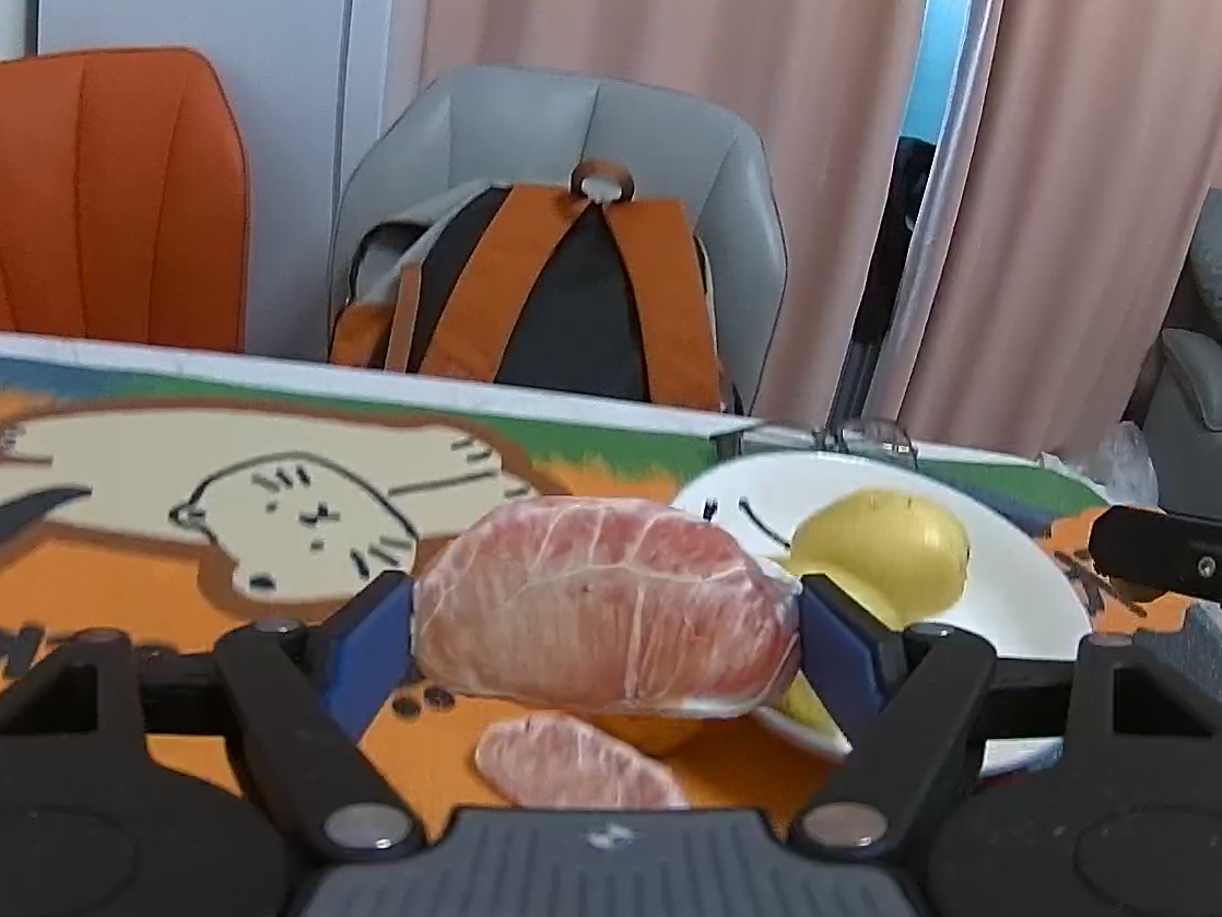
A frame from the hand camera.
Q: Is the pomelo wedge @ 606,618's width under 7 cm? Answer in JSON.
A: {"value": true}
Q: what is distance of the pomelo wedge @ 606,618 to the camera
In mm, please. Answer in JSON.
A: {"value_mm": 129}
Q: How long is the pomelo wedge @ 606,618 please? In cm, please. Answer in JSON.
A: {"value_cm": 6.6}
